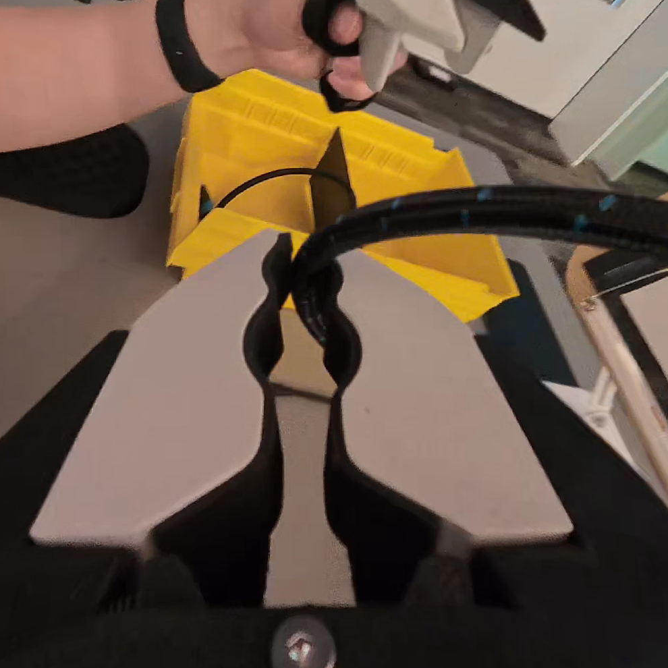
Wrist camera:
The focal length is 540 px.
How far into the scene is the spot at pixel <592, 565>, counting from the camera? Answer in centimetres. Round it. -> Depth: 7cm.
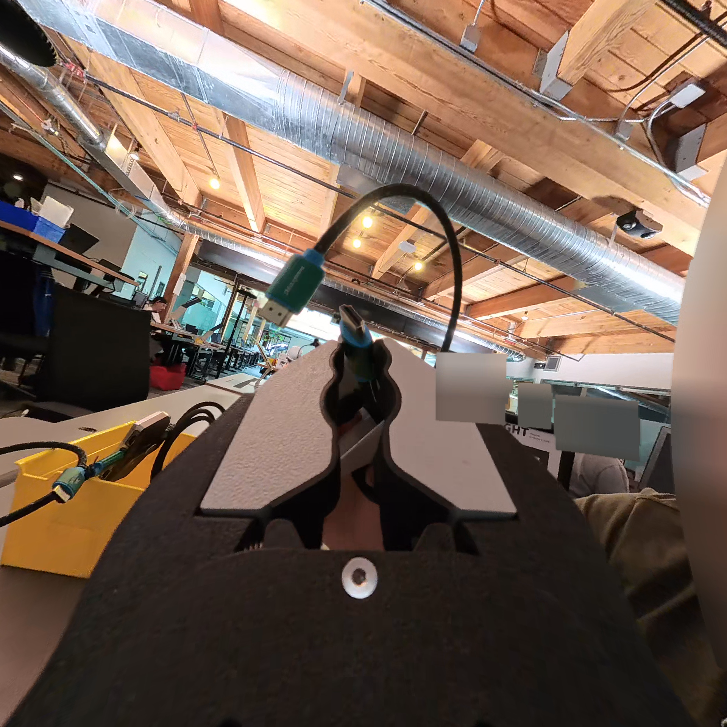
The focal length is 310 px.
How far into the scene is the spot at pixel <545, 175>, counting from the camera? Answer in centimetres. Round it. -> Depth: 233cm.
